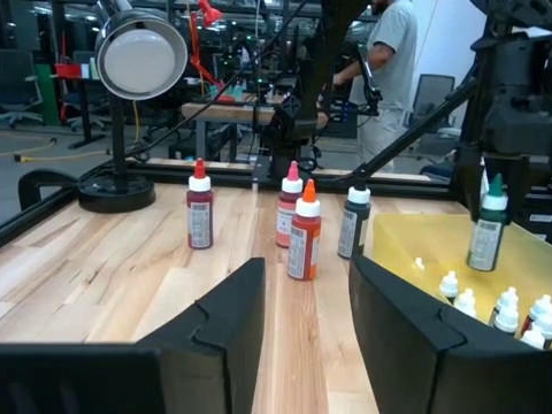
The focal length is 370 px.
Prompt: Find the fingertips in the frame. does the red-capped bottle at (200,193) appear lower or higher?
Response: Higher.

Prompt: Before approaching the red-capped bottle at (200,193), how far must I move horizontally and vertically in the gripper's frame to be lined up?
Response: Left 11.0 cm, then down 8.8 cm.

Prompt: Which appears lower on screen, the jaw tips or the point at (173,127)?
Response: The jaw tips.

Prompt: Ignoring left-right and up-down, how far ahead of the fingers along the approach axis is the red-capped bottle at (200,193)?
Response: 36.2 cm.

